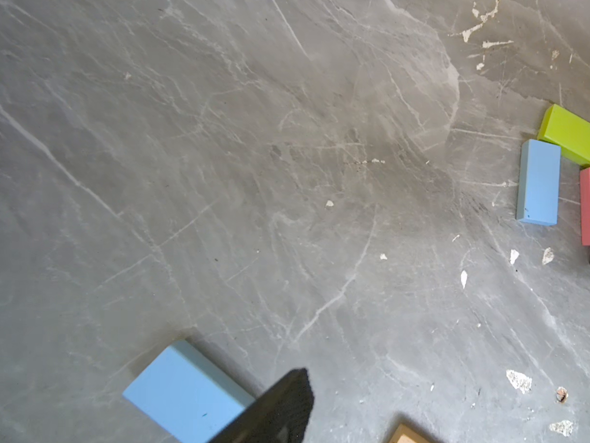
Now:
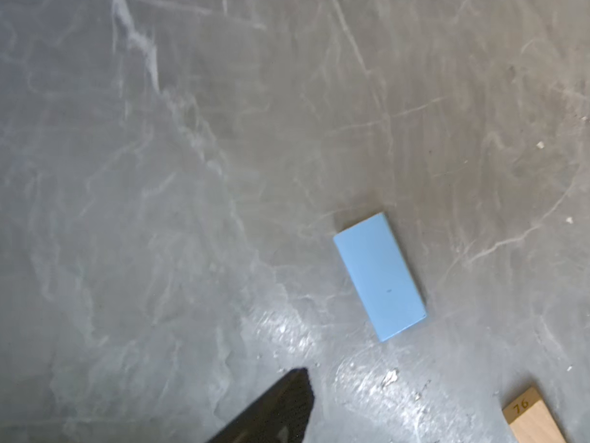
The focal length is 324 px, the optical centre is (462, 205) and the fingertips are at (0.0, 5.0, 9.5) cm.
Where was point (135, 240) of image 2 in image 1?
out of view
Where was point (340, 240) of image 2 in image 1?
[131, 392]
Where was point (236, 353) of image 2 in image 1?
out of view
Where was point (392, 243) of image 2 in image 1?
[190, 366]
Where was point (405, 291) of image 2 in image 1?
[223, 406]
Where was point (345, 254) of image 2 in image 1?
[141, 402]
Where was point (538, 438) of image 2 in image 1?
out of view
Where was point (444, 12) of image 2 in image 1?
[184, 126]
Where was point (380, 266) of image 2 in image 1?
[185, 395]
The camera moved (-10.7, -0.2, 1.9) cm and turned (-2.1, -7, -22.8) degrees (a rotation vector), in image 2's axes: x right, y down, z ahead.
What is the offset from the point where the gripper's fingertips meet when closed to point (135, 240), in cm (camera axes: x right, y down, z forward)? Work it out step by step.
In image 1: out of view, so can't triangulate
Estimated depth ≈ 16.8 cm
Right of the camera = (x − centre x) × depth / focal length = (135 − 462) × 16.8 / 324 = -17.0 cm
Down from the camera = (y − centre y) × depth / focal length = (240 − 205) × 16.8 / 324 = 1.8 cm
Offset = (right, down, depth) − fingertips = (-17.0, 1.8, 16.8) − (0.0, 5.0, 9.5) = (-17.0, -3.2, 7.3) cm
Between the fingers? no
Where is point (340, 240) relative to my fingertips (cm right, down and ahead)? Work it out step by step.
In image 1: (131, 392)
Lens distortion: small
Corrected for the turn = (131, 392) rotated by (2.1, 7, 22.8) degrees = (169, 240)
Disparity in x = 169 − 340 = -171 px
Pixels from centre = 169 − 462 = -293 px
Depth = (focal length × move right − pixels from centre × move ahead) / disparity = (324 × (-10.7) − (-293) × 1.9) / (-171) = (-3466.8 − (-556.7)) / (-171) = -2910.1 / (-171) = 17.0 cm
Right of the camera = (x − centre x) × depth / focal length = (340 − 462) × 17.0 / 324 = -6.4 cm
Down from the camera = (y − centre y) × depth / focal length = (240 − 205) × 17.0 / 324 = 1.8 cm
Offset = (right, down, depth) − fingertips = (-6.4, 1.8, 17.0) − (0.0, 5.0, 9.5) = (-6.4, -3.2, 7.5) cm
Between the fingers? no
